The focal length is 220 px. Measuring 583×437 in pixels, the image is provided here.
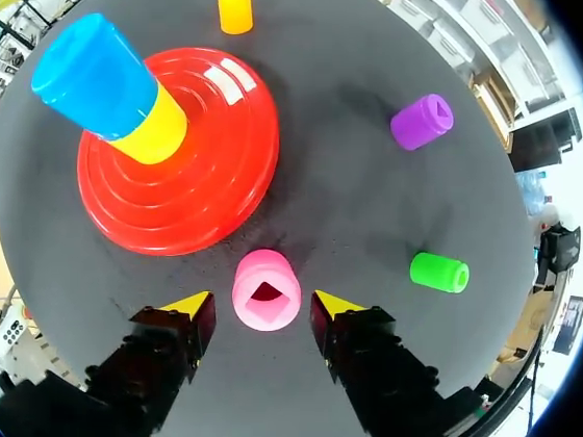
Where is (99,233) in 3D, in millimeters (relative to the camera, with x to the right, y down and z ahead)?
(-163, 14, 135)

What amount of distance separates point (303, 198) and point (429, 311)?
17.4cm

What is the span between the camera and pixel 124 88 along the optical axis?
0.059 meters

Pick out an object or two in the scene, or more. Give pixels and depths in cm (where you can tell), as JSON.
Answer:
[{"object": "pink cylinder", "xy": [267, 284], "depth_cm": 10.4}, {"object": "purple cylinder", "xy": [423, 121], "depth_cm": 13.4}, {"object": "yellow cylinder", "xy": [162, 130], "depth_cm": 10.0}, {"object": "orange cylinder", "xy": [234, 8]}, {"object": "blue cylinder", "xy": [95, 76]}]

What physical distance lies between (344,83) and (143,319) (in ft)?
0.702

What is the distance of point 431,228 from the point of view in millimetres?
176

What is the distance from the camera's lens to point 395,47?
6.90 inches

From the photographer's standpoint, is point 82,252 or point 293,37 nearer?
point 82,252

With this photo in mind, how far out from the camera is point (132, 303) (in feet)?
0.457

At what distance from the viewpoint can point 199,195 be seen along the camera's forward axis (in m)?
0.125

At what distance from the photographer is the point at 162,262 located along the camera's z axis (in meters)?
0.144

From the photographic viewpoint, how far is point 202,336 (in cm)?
8.1

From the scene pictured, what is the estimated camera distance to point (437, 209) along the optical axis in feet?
0.582

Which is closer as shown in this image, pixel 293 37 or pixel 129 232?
pixel 129 232

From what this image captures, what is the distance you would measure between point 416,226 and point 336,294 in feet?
0.304

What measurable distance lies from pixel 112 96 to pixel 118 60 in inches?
0.61

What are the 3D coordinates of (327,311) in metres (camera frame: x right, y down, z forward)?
(0.016, 0.040, 0.089)
